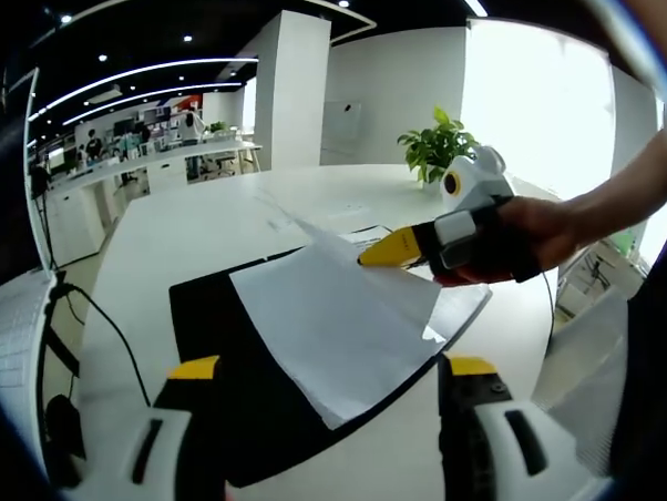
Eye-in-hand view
Question: Give me the depth of pixel [260, 128]. Measure in cm.
Answer: Approximately 266cm.

Question: Tell me how far into the scene the raised page at [328, 320] sits, measured from the camera. Measure in cm.
Answer: Approximately 30cm.

Question: Please determine how far apart the folder at [212, 320] and the potted plant at [439, 153] are. Measure in cm.
Answer: Approximately 92cm.

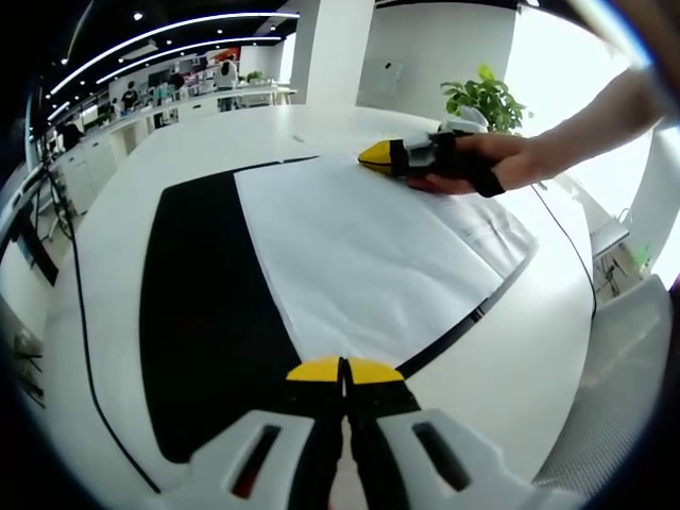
Question: Give me the depth of the blank page at [372, 255]. Measure in cm.
Answer: Approximately 19cm.

Question: Tell me how far into the scene pixel [528, 241] sits, measured from the camera. Measure in cm.
Answer: Approximately 24cm.

Question: Please determine how far apart the blank page at [372, 255] and pixel [454, 294] are. Measure in cm.
Answer: Approximately 8cm.

